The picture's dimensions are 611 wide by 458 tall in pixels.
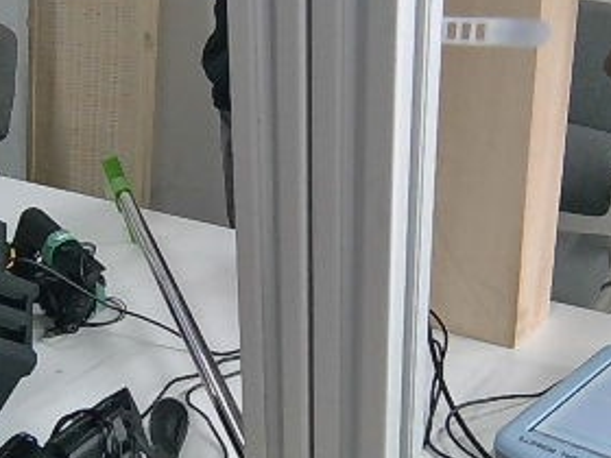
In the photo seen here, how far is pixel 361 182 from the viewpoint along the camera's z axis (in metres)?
0.324

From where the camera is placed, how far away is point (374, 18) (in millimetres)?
300

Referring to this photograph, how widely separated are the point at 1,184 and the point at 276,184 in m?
1.251

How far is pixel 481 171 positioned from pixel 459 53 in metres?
0.112

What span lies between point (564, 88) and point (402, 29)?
28.42 inches

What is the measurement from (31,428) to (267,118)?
2.002 ft

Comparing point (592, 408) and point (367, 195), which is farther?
point (592, 408)

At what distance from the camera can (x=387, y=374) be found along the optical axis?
340 mm

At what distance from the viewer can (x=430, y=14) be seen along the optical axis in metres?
0.311

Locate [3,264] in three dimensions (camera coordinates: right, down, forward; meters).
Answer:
(-0.264, 0.031, 0.863)

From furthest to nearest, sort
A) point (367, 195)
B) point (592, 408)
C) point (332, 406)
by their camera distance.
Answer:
point (592, 408), point (332, 406), point (367, 195)

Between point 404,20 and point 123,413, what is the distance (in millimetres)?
443

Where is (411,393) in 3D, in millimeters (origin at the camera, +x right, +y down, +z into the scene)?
(37, 58, 360)

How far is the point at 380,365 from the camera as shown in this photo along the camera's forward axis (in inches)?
13.40

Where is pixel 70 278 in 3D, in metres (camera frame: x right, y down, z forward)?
(-0.243, 0.051, 1.030)

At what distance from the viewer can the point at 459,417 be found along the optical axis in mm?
891

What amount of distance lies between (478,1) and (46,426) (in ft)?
1.763

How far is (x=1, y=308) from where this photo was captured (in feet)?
2.684

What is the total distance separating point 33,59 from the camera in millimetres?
2744

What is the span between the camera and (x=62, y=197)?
1.437 meters

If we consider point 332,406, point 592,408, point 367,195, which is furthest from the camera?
point 592,408
